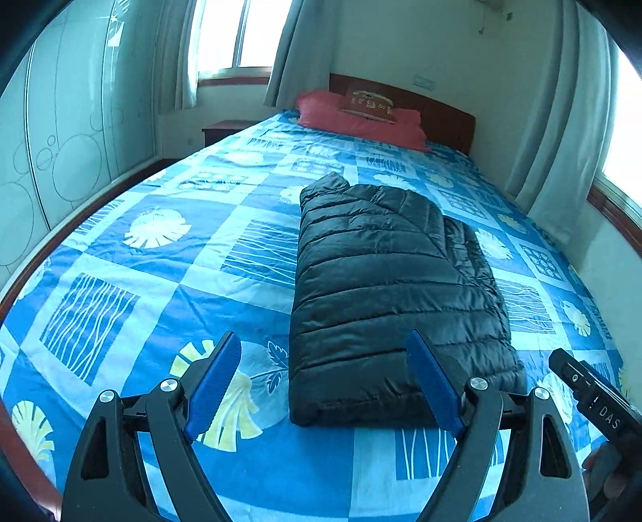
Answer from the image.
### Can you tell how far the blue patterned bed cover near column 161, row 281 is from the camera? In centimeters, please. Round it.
28 centimeters

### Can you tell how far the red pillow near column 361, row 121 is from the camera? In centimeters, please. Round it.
123 centimeters

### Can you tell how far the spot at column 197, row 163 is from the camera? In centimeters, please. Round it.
63 centimeters

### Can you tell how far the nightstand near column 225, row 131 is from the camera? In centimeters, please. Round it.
143 centimeters

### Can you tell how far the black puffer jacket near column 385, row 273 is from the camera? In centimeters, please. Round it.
24 centimeters

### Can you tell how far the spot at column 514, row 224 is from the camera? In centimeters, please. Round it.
70 centimeters

